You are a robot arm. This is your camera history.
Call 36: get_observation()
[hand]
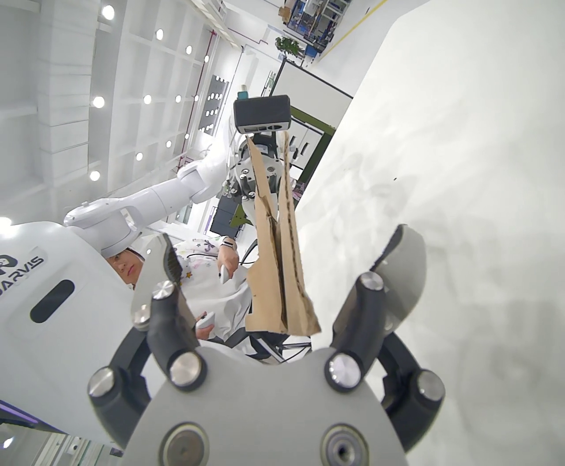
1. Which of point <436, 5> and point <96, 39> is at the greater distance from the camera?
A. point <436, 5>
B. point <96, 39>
B
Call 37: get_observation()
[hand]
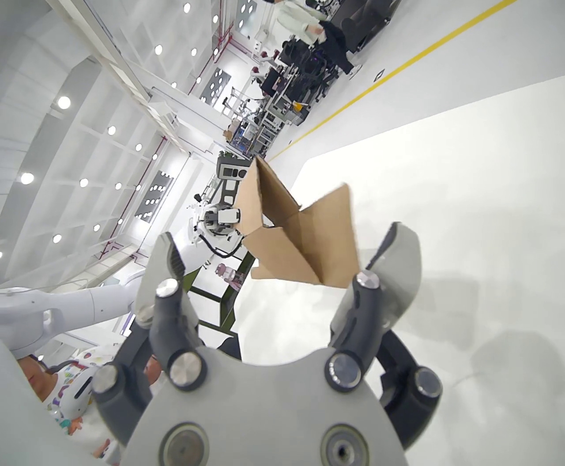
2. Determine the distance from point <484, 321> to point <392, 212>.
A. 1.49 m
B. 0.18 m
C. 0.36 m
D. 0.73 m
B
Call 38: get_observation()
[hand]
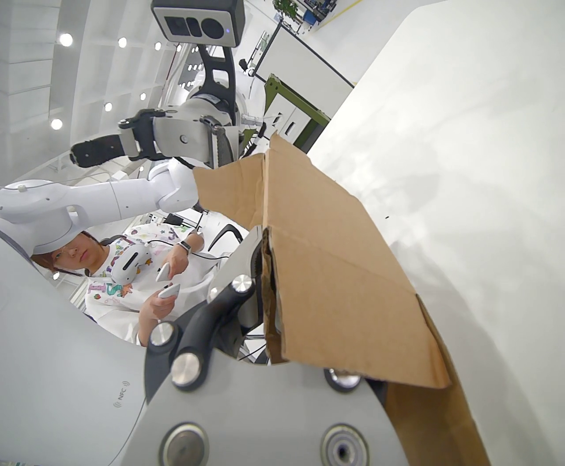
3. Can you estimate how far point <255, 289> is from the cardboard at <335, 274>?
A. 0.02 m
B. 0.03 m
B
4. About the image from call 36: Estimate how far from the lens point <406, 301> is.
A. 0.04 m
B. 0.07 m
B
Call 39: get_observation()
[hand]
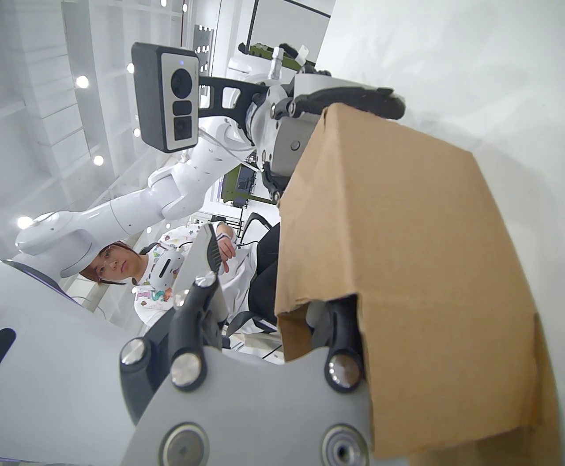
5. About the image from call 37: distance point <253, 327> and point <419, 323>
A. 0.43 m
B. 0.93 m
A
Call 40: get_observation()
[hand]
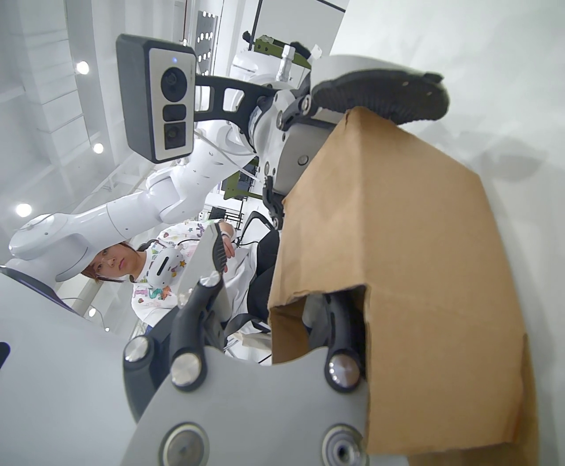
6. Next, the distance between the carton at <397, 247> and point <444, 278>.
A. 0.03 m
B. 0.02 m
B
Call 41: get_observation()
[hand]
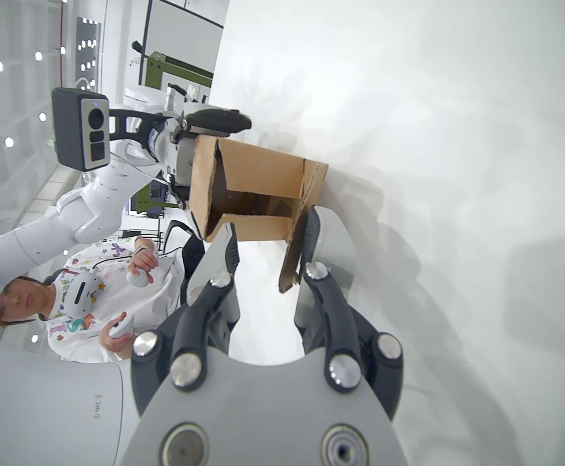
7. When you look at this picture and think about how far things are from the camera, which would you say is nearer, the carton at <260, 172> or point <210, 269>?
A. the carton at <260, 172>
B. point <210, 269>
B
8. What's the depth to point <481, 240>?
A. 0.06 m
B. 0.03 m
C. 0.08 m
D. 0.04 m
C
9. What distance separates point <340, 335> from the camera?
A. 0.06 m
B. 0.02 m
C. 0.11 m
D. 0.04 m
A
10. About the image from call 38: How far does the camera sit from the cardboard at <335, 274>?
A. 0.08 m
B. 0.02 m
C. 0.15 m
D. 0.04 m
A
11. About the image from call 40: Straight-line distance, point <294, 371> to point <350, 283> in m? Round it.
0.03 m.
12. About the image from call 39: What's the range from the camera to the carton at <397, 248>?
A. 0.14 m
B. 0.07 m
B
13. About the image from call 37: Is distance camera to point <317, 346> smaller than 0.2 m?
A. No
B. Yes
A
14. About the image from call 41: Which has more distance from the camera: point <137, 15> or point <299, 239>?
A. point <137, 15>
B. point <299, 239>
A
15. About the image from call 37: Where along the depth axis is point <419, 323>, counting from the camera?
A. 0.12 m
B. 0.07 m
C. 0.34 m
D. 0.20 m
D
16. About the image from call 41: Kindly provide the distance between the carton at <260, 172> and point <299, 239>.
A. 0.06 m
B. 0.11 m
A
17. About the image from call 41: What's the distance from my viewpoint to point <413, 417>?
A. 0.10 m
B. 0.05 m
A
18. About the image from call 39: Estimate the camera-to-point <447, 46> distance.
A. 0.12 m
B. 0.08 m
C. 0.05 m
A
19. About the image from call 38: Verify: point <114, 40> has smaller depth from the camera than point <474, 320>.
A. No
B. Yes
A
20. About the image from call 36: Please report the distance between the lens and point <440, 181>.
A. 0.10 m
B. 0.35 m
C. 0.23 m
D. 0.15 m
C
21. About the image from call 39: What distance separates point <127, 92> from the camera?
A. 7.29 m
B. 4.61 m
B
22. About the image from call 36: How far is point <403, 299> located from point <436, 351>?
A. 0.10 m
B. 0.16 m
B
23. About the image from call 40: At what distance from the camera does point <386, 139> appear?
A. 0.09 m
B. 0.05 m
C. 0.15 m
A
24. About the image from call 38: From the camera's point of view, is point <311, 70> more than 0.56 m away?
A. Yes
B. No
A
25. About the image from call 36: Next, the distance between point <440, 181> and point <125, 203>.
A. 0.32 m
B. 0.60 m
B
